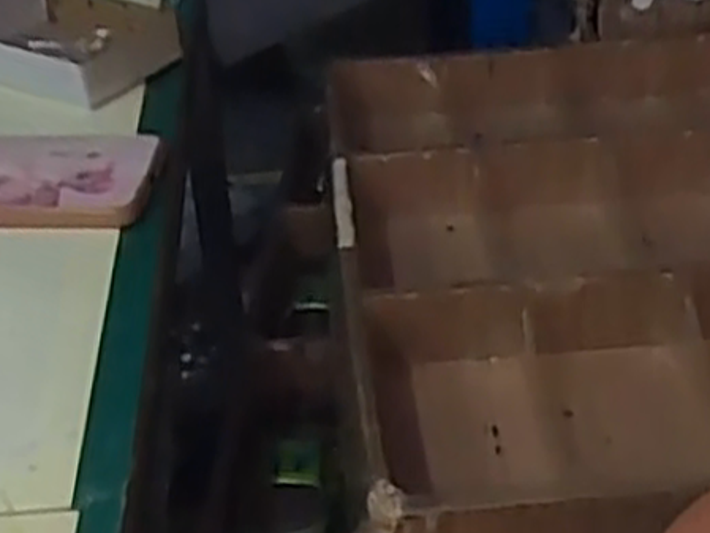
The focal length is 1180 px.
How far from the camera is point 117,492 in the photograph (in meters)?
0.404

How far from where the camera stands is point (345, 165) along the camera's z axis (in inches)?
26.19

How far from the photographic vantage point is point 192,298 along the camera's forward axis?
45.14 inches

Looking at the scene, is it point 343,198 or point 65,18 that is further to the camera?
point 65,18

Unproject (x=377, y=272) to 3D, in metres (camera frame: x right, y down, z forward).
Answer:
(0.013, 0.004, 0.660)

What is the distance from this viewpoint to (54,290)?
51.3 cm

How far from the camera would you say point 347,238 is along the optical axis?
613mm

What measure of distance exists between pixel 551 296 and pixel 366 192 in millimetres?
159

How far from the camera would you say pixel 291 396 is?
0.621 m

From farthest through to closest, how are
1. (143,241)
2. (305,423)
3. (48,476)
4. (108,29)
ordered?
(108,29) → (305,423) → (143,241) → (48,476)

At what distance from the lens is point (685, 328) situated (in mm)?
587

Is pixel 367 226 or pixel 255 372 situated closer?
pixel 255 372

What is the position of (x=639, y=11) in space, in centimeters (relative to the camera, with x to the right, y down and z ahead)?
(20.6, -18.4, 84.6)

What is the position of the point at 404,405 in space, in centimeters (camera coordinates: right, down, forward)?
(2.3, 6.4, 53.8)

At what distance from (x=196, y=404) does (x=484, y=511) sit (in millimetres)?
714

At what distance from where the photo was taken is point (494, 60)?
32.17 inches

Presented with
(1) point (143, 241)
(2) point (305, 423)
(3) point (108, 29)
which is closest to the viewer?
(1) point (143, 241)

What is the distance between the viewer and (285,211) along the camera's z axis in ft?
2.456

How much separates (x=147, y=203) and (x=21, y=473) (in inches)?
7.31

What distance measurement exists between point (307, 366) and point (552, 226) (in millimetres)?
185

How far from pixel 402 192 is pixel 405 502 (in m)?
0.281

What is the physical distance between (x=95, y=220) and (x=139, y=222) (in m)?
0.021

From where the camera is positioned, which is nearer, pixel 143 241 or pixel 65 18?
pixel 143 241
